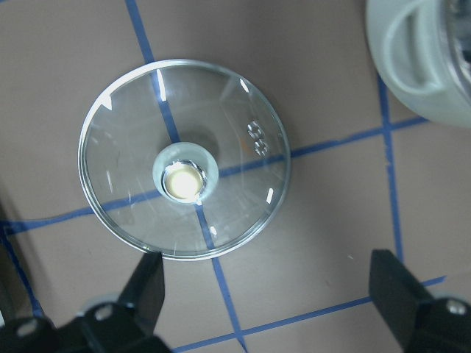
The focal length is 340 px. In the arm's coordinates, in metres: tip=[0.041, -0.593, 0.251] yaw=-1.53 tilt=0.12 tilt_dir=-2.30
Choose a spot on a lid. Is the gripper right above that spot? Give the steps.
Lid: at (184, 148)
Where the gripper would land: (236, 147)
Gap right in the picture: about -0.056 m
Gap up in the picture: about 0.008 m
Picture right, in the arm's axes = (cos(yaw), sin(yaw)) = (cos(-1.53), sin(-1.53)) = (0.041, -0.999)
Picture up, in the arm's axes = (-sin(yaw), cos(yaw)) = (0.999, 0.041)
Move = gap right * picture right + gap up * picture up = -0.056 * (0.041, -0.999) + 0.008 * (0.999, 0.041) = (0.006, 0.056) m
Target = tip + move = (0.041, -0.593) + (0.006, 0.056) = (0.047, -0.537) m
Length of the move = sqrt(0.006^2 + 0.056^2) = 0.056 m
Lined up (within 0.02 m)? 0.056 >= 0.02, so no
